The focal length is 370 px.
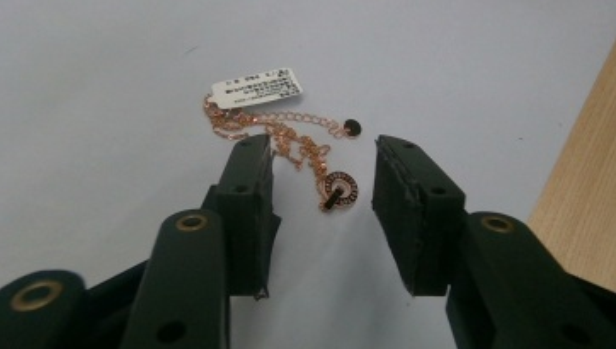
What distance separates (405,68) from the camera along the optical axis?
6.00 inches

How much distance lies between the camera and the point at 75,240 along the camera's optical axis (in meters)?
0.109

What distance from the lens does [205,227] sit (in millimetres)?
71

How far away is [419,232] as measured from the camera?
0.250ft

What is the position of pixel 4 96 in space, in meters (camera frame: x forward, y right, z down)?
(0.120, -0.101, -0.026)

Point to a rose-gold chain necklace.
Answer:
[296, 137]

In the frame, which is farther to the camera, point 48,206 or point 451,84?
point 451,84

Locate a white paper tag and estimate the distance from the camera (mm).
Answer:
(256,85), 135 mm

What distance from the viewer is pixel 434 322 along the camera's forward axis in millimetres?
119

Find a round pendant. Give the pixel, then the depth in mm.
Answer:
(341, 189), 128 mm

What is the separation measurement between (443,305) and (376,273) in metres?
0.024

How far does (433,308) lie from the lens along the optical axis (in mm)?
121

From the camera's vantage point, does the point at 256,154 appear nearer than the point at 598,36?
Yes

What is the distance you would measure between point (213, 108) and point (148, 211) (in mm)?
42

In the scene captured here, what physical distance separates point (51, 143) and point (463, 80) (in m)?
0.156

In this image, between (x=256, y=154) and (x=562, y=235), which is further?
(x=562, y=235)

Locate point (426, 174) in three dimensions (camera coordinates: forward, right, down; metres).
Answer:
(0.083, 0.026, 0.000)

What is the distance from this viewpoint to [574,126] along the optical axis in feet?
0.532

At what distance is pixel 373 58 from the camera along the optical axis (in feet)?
0.496

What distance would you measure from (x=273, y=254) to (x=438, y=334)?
59 mm
